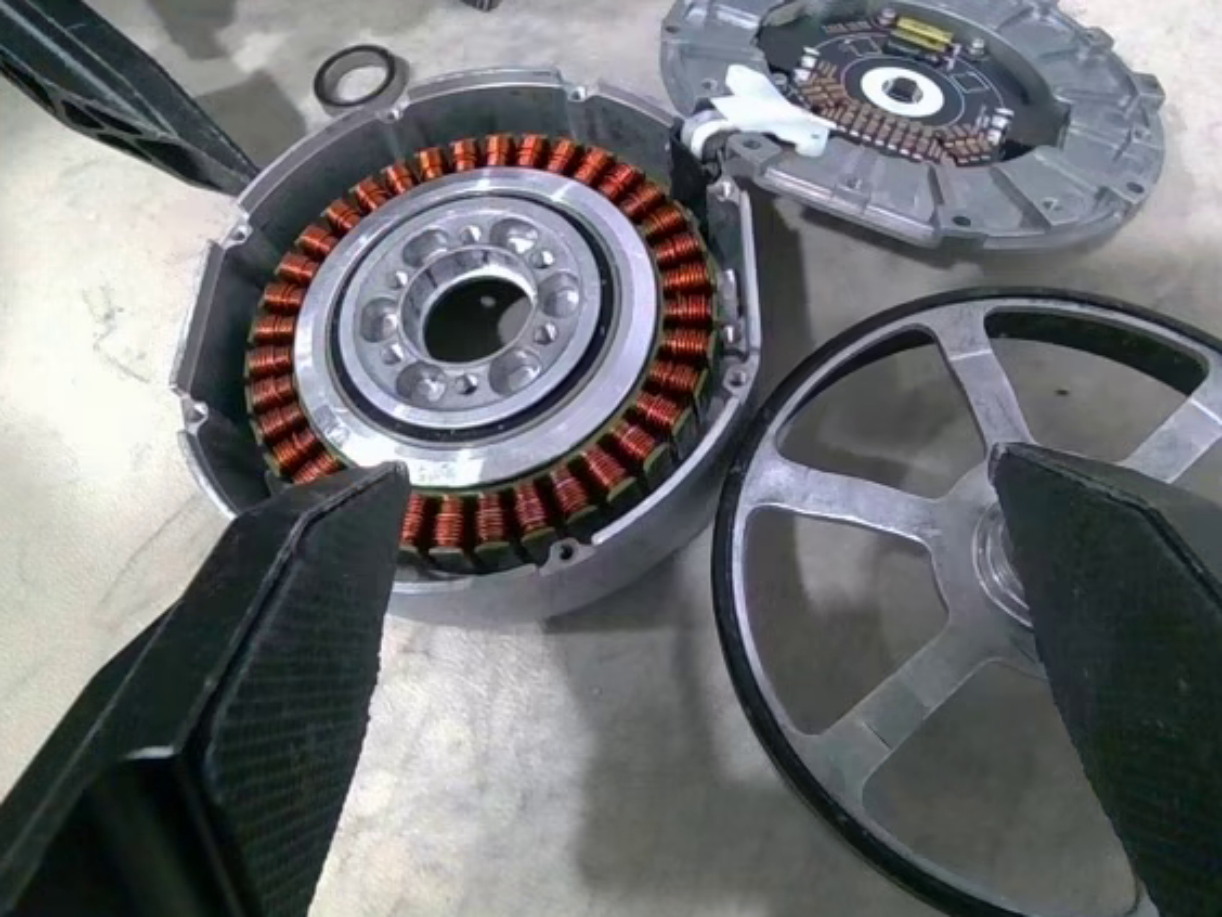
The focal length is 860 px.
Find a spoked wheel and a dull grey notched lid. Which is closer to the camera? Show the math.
Spoked wheel: pixel (833, 764), depth ≈ 10.7 cm
Dull grey notched lid: pixel (995, 126), depth ≈ 15.1 cm
Comparison: 10.7 < 15.1
Closer to the camera: spoked wheel
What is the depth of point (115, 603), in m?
0.135
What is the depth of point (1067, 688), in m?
0.085
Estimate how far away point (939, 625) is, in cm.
12.2
